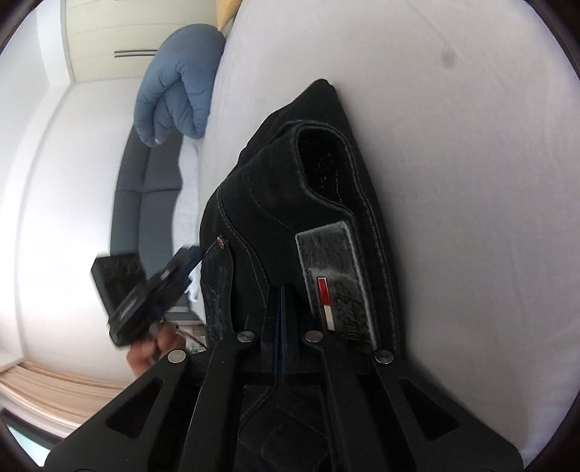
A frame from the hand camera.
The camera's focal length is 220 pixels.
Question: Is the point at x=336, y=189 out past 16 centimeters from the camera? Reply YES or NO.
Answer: NO

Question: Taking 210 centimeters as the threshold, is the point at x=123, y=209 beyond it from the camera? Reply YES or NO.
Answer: NO

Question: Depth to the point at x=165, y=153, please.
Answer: ~152 centimeters

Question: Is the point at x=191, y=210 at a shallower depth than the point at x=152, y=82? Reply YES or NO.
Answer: NO

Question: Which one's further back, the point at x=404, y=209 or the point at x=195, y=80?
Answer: The point at x=195, y=80

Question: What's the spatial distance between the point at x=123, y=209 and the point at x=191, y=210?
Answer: ~78 centimeters

